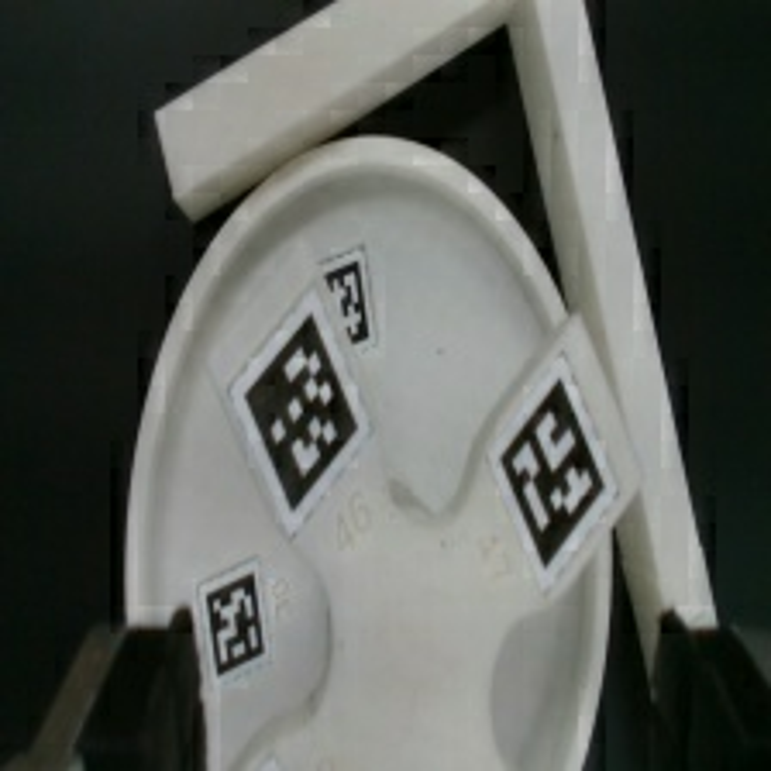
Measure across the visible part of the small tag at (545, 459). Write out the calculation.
True size ~ 3.3 cm
Endpoints: (498, 479), (620, 430)
Size in pixels = sqrt((620 - 498)**2 + (479 - 430)**2) = 131 px
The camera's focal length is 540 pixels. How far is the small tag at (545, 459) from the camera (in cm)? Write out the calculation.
Depth = focal length * true size / size in pixels = 540 * 3.3 / 131 = 13.6 cm
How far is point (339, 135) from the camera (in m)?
0.239
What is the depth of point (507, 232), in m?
0.236
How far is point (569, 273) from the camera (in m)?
0.246
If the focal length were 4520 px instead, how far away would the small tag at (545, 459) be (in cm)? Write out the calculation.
Depth = focal length * true size / size in pixels = 4520 * 3.3 / 131 = 113.9 cm
